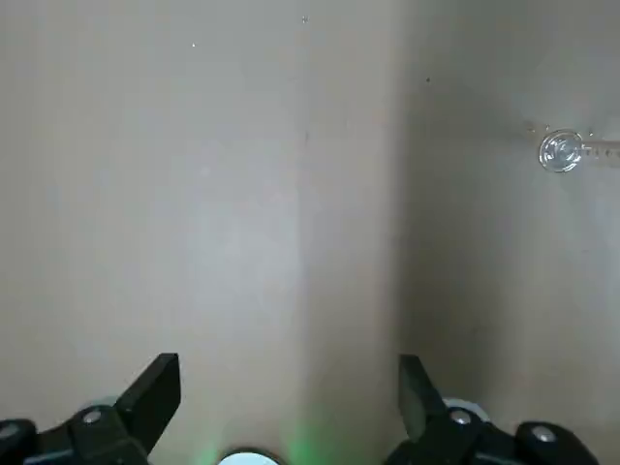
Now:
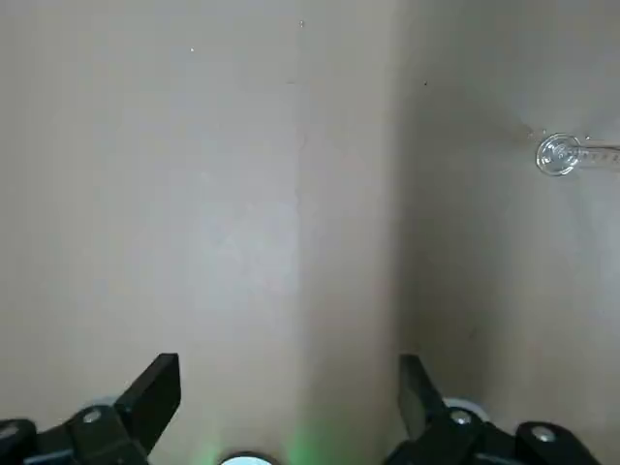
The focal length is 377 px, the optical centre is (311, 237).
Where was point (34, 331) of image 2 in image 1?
[35, 329]
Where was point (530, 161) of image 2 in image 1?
[532, 158]
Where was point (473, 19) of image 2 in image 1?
[474, 15]
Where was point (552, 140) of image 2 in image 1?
[555, 137]
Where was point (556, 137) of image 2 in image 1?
[559, 133]
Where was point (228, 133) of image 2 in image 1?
[227, 130]
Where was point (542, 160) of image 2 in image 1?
[545, 157]
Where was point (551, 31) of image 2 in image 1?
[554, 26]
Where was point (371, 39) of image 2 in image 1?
[371, 35]
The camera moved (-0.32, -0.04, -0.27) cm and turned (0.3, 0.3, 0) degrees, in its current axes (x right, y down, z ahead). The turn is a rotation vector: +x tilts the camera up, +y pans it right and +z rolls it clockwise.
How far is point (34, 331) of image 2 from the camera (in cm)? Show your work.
Match in image 1: (35, 329)
Lens distortion: small
Corrected for the turn = (35, 329) rotated by (-0.3, -0.3, 0) degrees = (32, 331)
Disparity in x = 32 - 34 = -2 px, too small to triangulate
Estimated depth ~ 65.9 cm
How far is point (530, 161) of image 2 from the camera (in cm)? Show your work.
Match in image 1: (532, 158)
Lens distortion: small
Corrected for the turn = (532, 158) rotated by (-0.3, -0.3, 0) degrees = (529, 160)
Disparity in x = 529 - 530 = -1 px, too small to triangulate
Estimated depth ~ 54.3 cm
